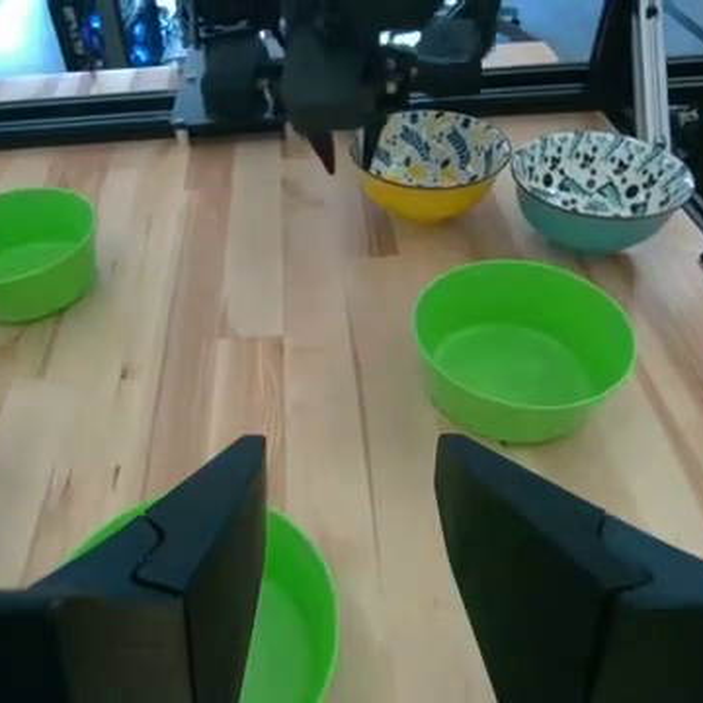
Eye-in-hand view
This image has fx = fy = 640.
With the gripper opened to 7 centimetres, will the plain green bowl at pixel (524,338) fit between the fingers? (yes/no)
no
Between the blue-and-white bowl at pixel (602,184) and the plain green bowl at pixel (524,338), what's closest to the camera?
the plain green bowl
